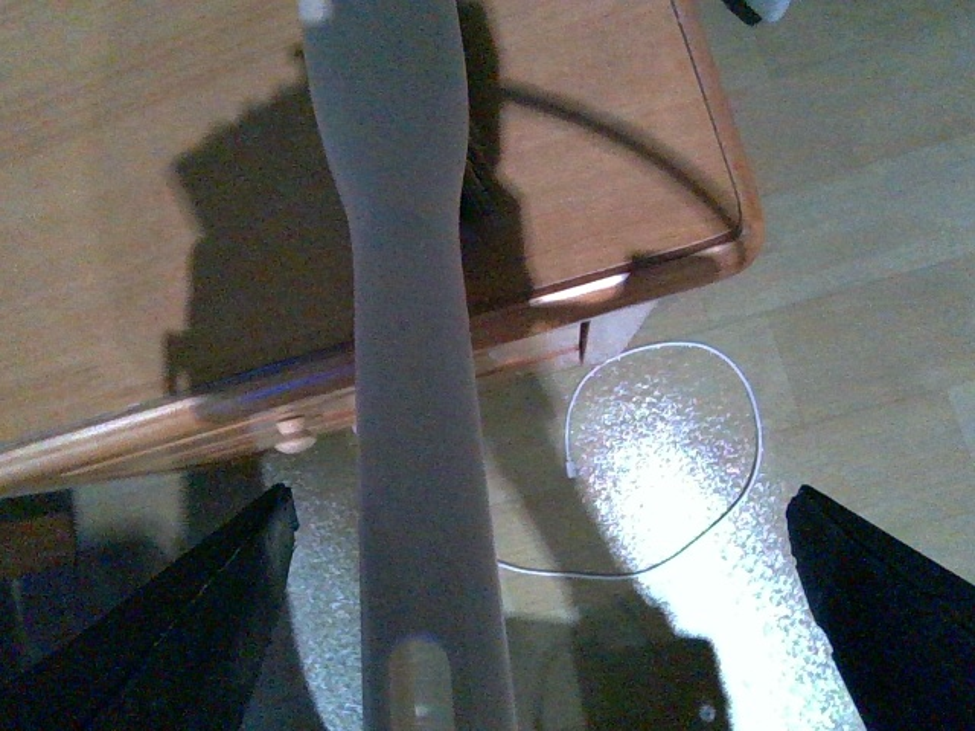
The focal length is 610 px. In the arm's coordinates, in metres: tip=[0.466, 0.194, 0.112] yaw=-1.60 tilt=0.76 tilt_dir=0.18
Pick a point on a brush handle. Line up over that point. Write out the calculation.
Brush handle: pixel (404, 383)
Spot straight below the gripper: (591, 506)
Offset right in the picture ≈ -0.023 m
Offset up in the picture ≈ 0.021 m
Picture right, in the arm's axes = (cos(yaw), sin(yaw)) = (cos(-1.60), sin(-1.60)) = (-0.029, -1.000)
Picture up, in the arm's axes = (-sin(yaw), cos(yaw)) = (1.000, -0.029)
Move = offset right * picture right + offset up * picture up = -0.023 * (-0.029, -1.000) + 0.021 * (1.000, -0.029) = (0.022, 0.022) m
Target = tip + move = (0.466, 0.194) + (0.022, 0.022) = (0.488, 0.216) m
Distance to move = sqrt(0.022^2 + 0.022^2) = 0.031 m
Lined up before the move (within 0.02 m)? 0.031 >= 0.02, so no
